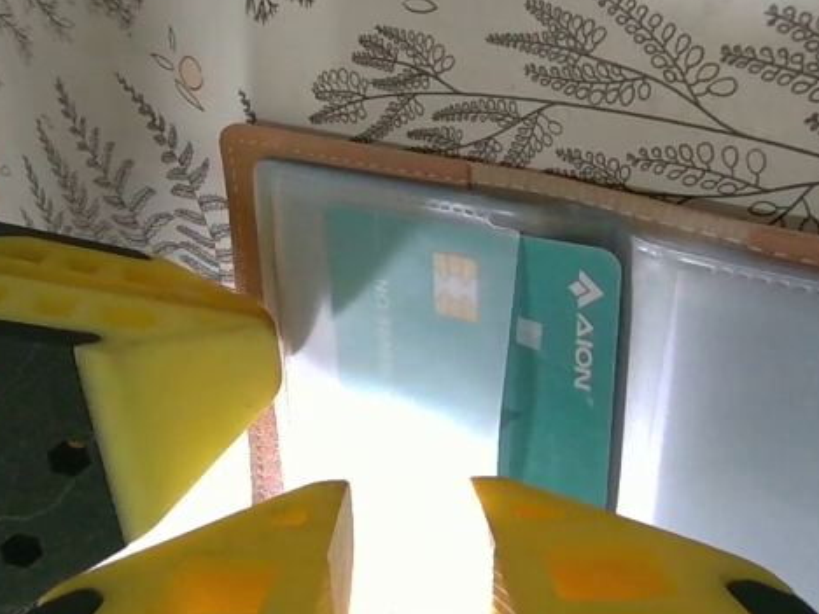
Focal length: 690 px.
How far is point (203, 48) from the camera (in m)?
0.14
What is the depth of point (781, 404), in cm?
8.6
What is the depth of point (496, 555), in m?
0.07
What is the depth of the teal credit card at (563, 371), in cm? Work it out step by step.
Actual span ≈ 1.7 cm
Opposite edges: (508, 368), (614, 375)
Apparent span = √((614 - 508)² + (375 - 368)²) = 106 px
Depth = focal length × actual span / apparent span = 690 × 1.7 / 106 = 11.1 cm
